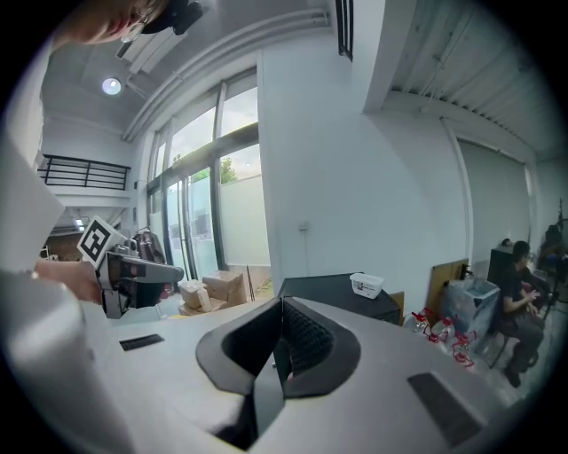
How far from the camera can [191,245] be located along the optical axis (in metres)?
2.136

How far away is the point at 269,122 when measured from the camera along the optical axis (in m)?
1.347

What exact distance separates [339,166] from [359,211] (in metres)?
0.480

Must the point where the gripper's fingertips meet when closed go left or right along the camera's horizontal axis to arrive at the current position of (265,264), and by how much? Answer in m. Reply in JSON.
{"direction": "left", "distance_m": 0.239}

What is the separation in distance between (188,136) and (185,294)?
9.668ft

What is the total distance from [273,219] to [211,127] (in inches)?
86.77

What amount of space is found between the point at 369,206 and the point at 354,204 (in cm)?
14.8

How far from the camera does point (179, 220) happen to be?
218.6cm

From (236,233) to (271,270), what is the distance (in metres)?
0.817

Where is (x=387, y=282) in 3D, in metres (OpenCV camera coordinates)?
(1.040, 0.538, 1.101)

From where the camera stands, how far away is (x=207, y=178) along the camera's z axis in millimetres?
2009

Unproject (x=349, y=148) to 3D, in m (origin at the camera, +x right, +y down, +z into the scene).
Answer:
(0.650, -0.805, 1.143)

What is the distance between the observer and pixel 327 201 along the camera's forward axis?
123.3cm

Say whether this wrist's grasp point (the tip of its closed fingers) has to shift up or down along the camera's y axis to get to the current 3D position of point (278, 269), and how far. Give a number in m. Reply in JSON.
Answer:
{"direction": "down", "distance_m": 0.374}

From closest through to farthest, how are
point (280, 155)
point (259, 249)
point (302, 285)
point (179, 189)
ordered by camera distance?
point (302, 285), point (280, 155), point (259, 249), point (179, 189)

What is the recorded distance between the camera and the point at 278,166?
1.345m

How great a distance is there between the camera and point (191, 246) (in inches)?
83.92

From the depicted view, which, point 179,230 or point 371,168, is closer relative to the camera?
point 371,168

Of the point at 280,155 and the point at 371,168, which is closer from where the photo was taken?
the point at 371,168

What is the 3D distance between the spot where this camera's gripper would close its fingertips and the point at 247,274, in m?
1.892

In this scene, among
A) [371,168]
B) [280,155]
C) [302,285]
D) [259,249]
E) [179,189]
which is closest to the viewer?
[302,285]

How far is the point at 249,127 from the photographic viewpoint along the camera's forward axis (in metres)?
1.703

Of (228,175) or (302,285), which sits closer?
(302,285)

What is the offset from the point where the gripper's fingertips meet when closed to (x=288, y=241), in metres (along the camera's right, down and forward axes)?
(0.056, 0.076, 1.245)

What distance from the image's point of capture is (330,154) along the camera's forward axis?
3.924 ft

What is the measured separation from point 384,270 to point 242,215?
72.21 inches

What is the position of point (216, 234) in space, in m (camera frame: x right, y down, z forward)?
(-1.035, 0.086, 1.944)
